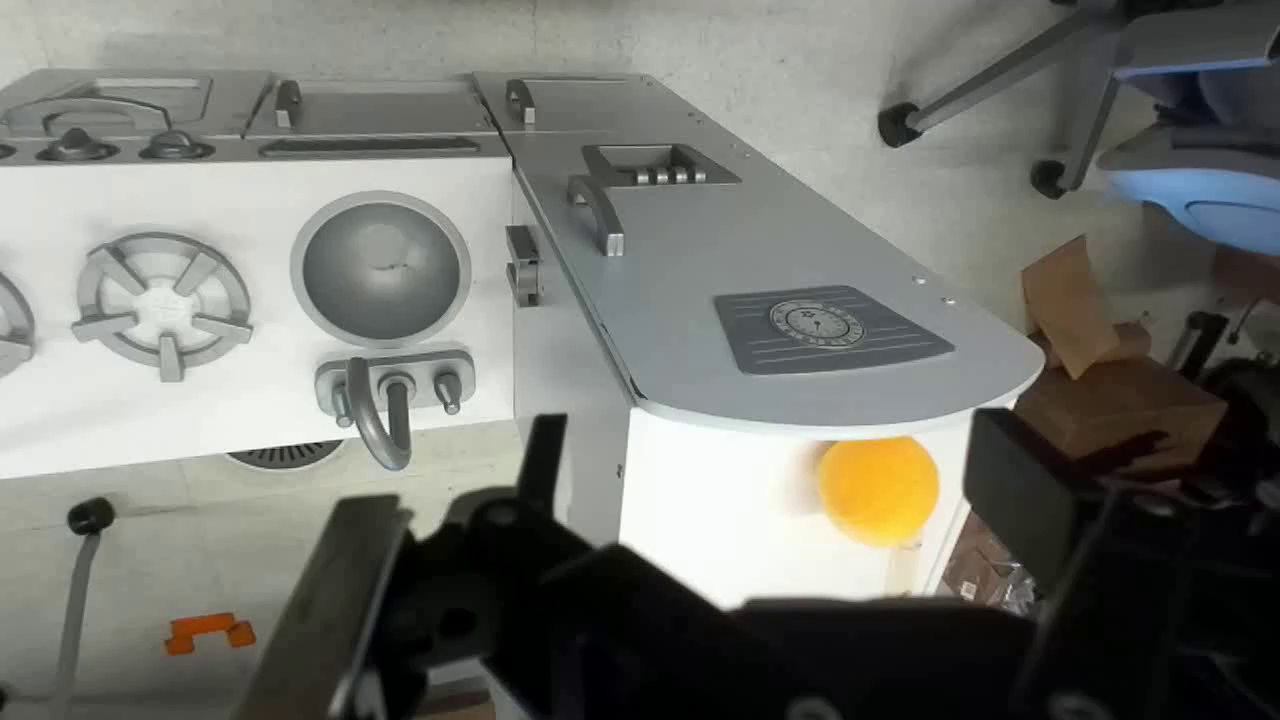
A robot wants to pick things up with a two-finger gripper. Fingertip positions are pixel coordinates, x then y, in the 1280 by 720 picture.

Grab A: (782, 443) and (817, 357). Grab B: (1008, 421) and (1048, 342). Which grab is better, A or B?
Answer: A

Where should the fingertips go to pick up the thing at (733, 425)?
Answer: [[803, 443], [813, 357]]

